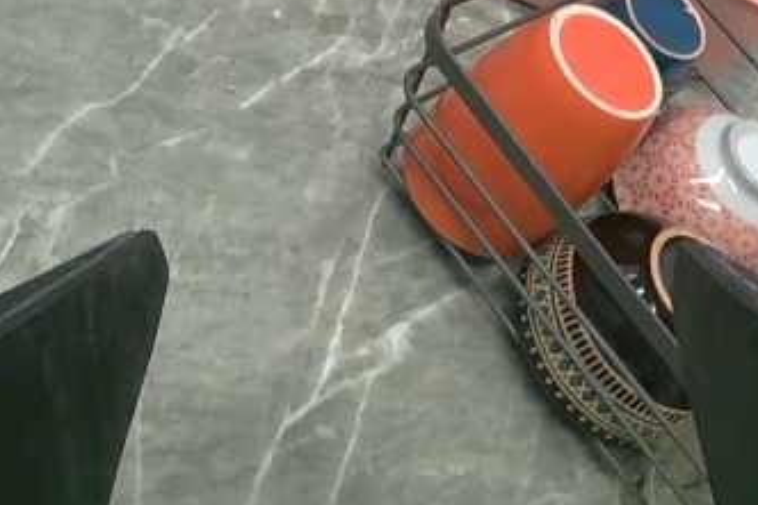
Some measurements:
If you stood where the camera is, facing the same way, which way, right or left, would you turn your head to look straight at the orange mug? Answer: right
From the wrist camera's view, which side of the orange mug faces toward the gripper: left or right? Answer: left
